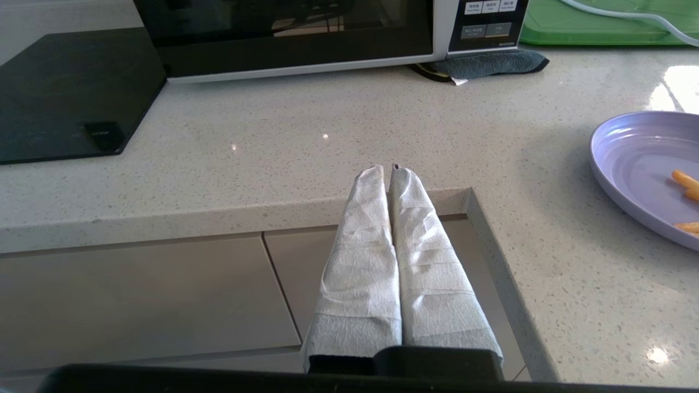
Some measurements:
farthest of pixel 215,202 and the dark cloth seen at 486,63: the dark cloth seen at 486,63
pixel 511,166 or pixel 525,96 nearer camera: pixel 511,166
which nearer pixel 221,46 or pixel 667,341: pixel 667,341
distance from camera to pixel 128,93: 51 centimetres
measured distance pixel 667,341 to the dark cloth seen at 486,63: 38 centimetres
